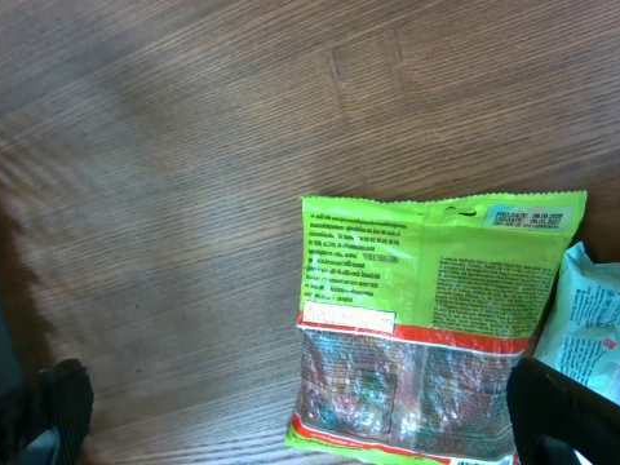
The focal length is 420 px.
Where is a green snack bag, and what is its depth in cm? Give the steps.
Pixel: (428, 278)
Opposite edges: (299, 314), (531, 331)
Size in pixels = √((531 - 299)² + (331 - 314)²) = 233 px
Real size ≈ 12.2 cm
Depth = focal length · real size / size in pixels = 420 · 12.2 / 233 = 22.0 cm
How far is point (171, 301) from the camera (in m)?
0.27
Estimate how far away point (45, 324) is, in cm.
28.9
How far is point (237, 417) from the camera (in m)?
0.28
